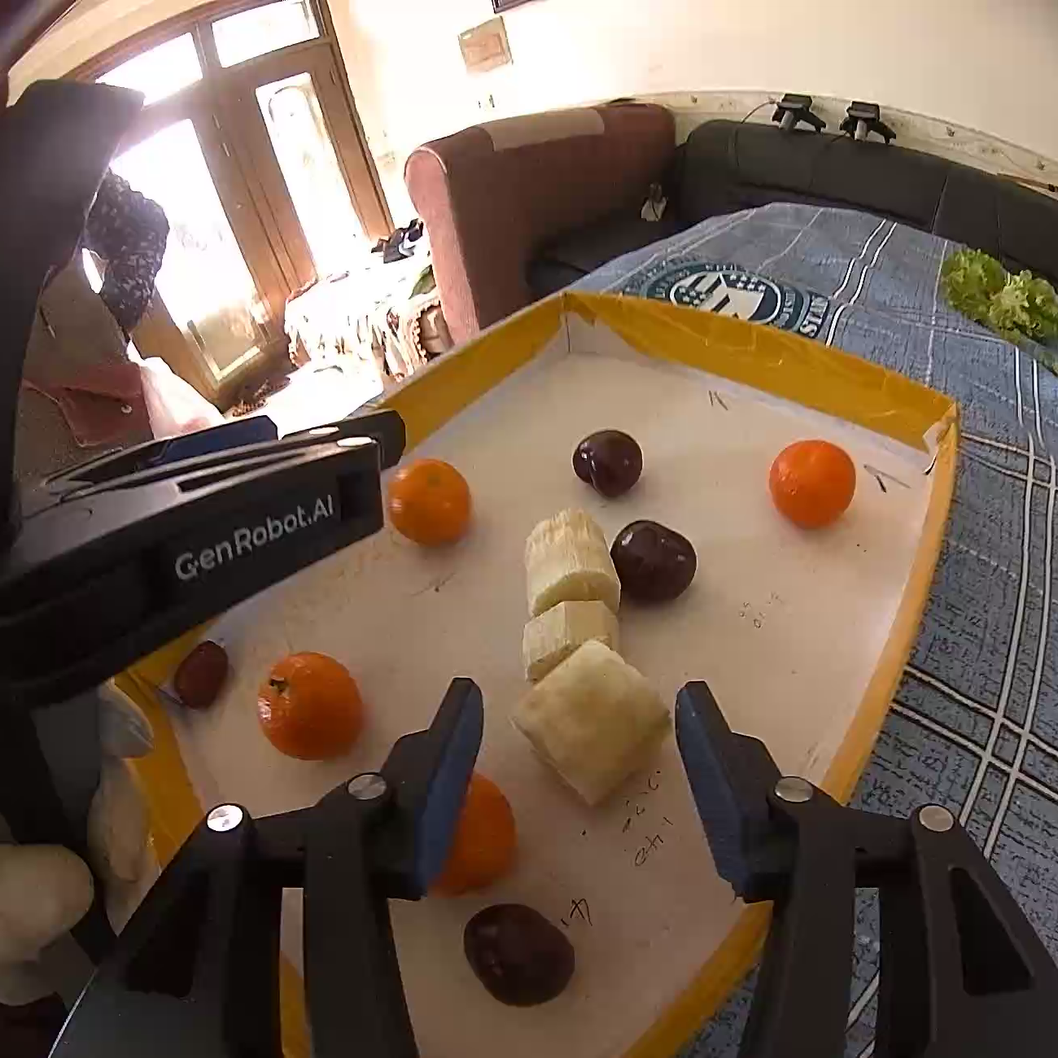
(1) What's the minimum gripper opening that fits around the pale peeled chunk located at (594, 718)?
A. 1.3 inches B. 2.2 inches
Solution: A
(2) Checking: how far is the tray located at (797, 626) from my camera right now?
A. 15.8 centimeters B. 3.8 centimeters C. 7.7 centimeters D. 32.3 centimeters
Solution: A
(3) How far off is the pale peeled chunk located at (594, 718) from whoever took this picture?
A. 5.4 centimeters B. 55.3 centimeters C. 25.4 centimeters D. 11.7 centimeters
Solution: D
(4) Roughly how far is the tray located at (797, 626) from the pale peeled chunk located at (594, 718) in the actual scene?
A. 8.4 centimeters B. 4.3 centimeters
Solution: A
